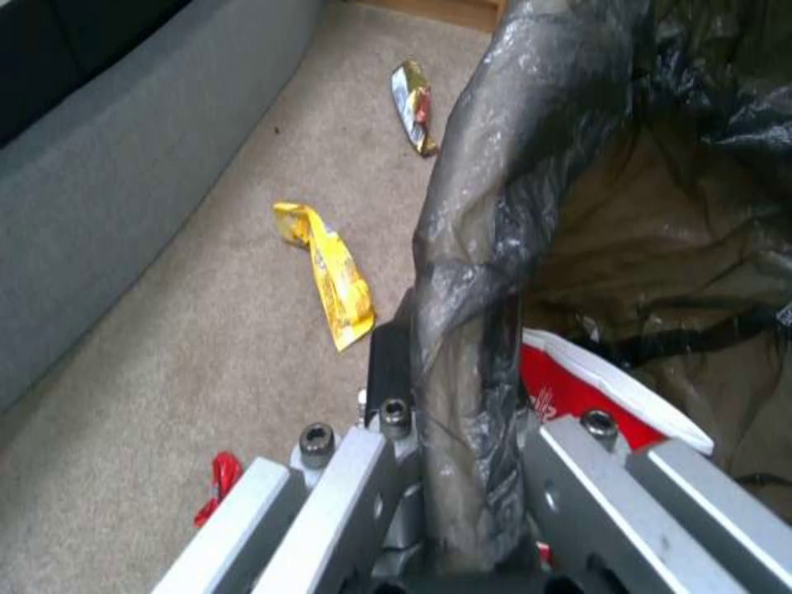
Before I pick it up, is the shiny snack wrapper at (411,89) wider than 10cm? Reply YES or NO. NO
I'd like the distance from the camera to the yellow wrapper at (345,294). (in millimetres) Depth: 506mm.
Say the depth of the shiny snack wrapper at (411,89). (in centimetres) It's about 73.4cm away.
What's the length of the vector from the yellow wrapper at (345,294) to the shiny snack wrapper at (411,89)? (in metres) Roughly 0.374m.
